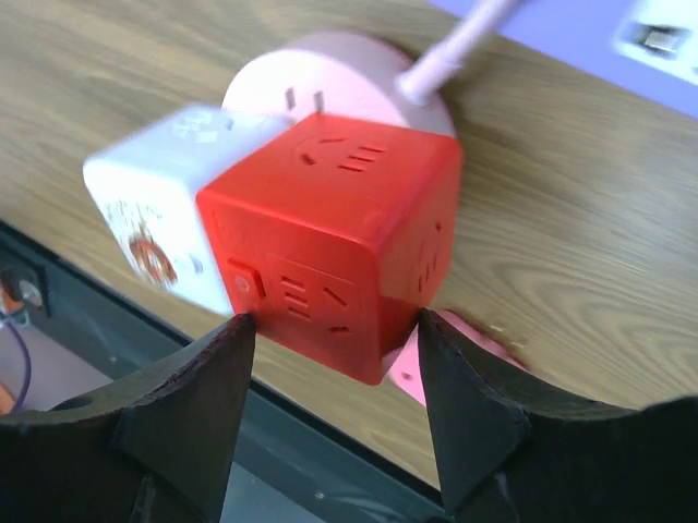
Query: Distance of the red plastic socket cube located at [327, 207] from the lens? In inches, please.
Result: 4.3 in
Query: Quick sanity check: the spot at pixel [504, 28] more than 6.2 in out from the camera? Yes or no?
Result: no
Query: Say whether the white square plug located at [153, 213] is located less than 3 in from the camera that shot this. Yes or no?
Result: no
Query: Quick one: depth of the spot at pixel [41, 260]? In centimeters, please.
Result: 39.8 cm
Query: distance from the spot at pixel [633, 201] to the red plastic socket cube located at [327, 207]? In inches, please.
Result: 4.8 in
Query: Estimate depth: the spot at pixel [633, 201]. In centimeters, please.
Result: 15.9 cm
